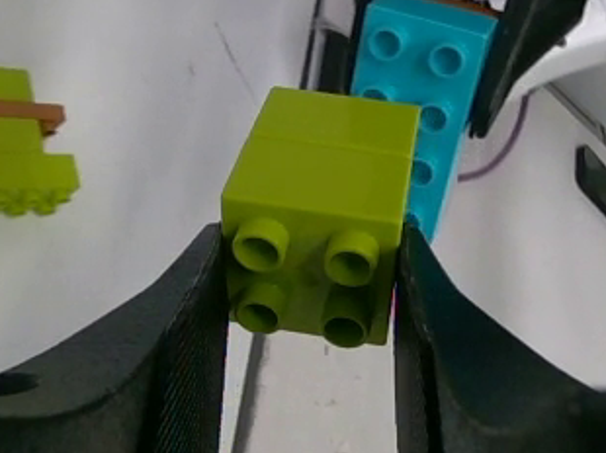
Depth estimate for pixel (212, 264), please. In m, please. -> Approx. 0.132 m
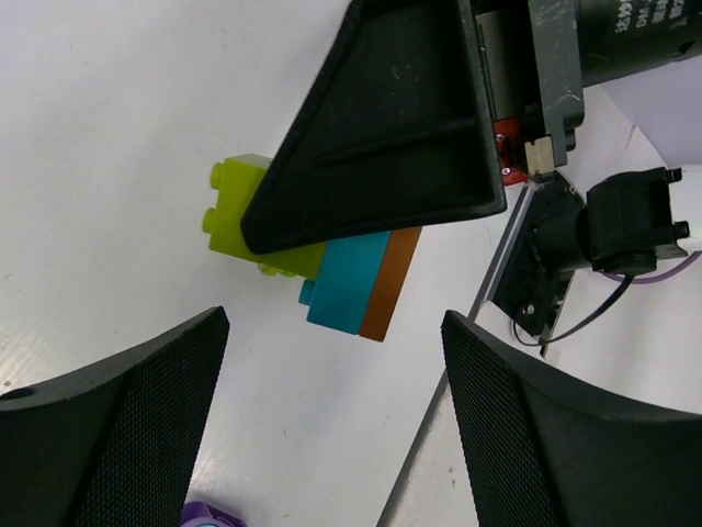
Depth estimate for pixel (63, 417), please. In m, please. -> Approx. 0.067 m
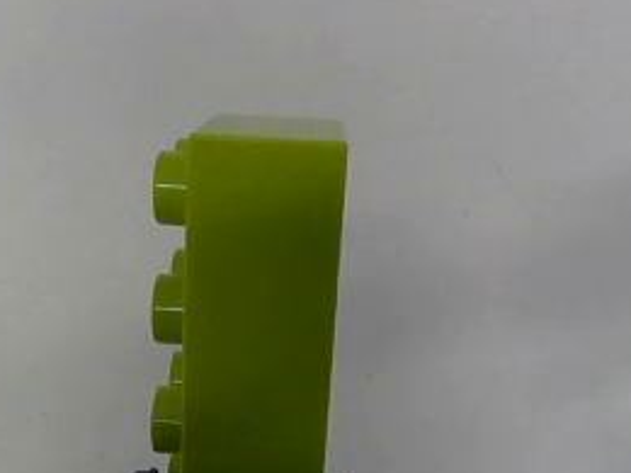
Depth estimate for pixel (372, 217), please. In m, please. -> Approx. 0.296 m
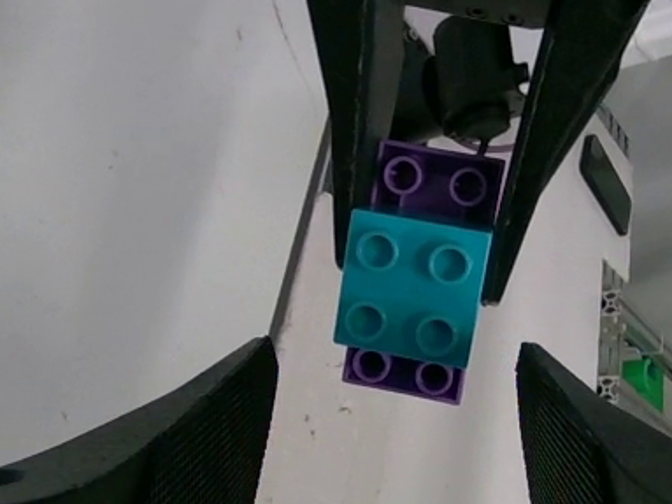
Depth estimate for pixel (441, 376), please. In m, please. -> Approx. 0.165 m
